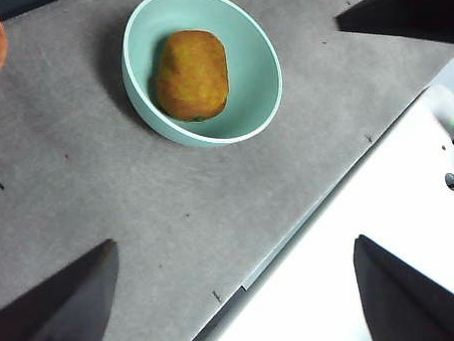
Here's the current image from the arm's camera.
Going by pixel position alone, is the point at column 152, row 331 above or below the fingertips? below
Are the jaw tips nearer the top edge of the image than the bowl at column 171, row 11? no
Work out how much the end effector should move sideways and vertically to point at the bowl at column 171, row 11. left by 2.0 inches and up by 1.6 inches
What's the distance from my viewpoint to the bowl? 13.7 inches
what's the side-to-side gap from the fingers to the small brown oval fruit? left by 1.3 inches
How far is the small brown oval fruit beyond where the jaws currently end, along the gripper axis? 8.4 inches
